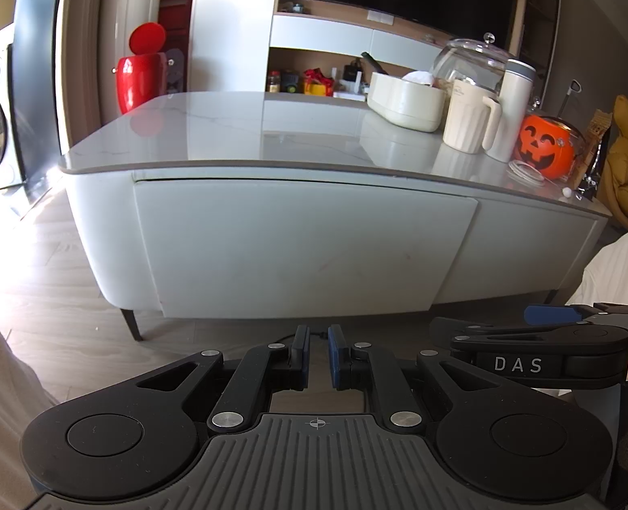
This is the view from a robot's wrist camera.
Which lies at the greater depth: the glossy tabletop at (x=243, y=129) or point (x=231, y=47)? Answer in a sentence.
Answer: Of the glossy tabletop at (x=243, y=129) and point (x=231, y=47), the one farther from the camera is point (x=231, y=47).
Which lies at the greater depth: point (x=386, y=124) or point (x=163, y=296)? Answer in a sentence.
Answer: Of point (x=386, y=124) and point (x=163, y=296), the one farther from the camera is point (x=386, y=124).
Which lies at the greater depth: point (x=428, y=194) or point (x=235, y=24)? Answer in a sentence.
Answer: Of point (x=428, y=194) and point (x=235, y=24), the one farther from the camera is point (x=235, y=24).
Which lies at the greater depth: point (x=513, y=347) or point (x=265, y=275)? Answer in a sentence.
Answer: Of point (x=513, y=347) and point (x=265, y=275), the one farther from the camera is point (x=265, y=275).
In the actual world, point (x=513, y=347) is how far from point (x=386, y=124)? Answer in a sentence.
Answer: The distance separating point (x=513, y=347) and point (x=386, y=124) is roughly 54.6 cm.
